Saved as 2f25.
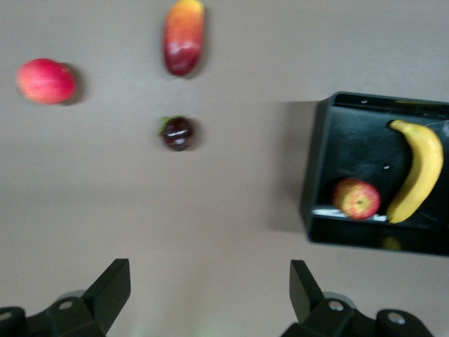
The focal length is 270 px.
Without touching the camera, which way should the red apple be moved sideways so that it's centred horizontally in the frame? left
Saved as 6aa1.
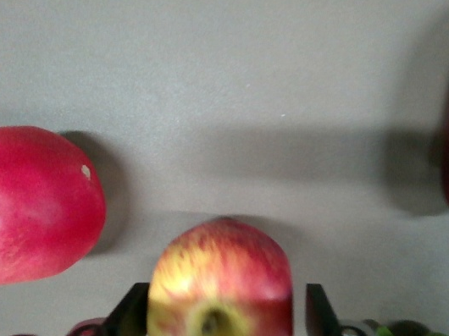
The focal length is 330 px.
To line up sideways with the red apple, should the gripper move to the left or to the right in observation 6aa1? left
